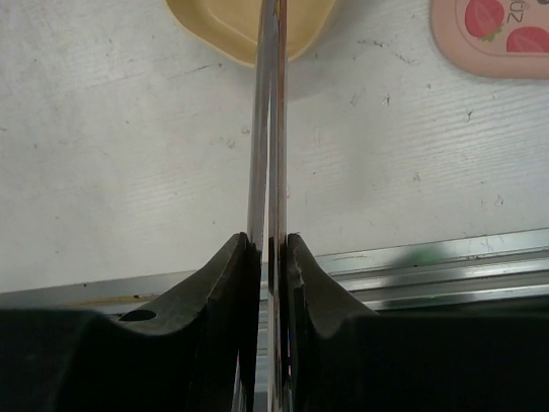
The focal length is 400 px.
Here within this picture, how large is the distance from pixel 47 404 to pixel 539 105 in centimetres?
27.8

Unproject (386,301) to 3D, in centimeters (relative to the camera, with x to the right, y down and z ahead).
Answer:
(8.8, 7.4, 30.9)

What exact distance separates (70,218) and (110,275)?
64mm

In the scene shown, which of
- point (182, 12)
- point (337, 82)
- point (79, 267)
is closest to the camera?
point (182, 12)

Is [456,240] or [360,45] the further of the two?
[456,240]

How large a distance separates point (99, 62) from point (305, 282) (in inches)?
10.74

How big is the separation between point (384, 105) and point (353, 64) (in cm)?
3.3

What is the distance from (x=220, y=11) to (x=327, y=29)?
0.235 ft

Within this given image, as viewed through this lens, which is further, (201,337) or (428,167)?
(428,167)

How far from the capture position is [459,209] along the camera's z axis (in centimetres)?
26.7

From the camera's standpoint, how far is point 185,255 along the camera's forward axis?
34.2 centimetres

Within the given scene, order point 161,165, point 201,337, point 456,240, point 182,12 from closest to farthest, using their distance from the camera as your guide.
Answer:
1. point 201,337
2. point 182,12
3. point 456,240
4. point 161,165

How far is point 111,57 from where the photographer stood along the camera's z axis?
0.955 ft

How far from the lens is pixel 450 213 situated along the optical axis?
0.270 m

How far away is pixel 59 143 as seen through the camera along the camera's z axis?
0.332 meters

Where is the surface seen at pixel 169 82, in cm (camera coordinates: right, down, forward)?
(-7.6, -9.0, 28.7)

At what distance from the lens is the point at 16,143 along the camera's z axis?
0.344 meters

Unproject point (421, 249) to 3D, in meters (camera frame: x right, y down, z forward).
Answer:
(0.108, 0.032, 0.288)

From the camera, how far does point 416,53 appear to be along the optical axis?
23.8 centimetres

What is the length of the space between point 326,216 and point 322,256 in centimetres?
3.5

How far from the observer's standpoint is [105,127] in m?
0.315

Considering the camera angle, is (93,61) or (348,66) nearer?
(348,66)

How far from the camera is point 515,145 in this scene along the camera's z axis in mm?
243
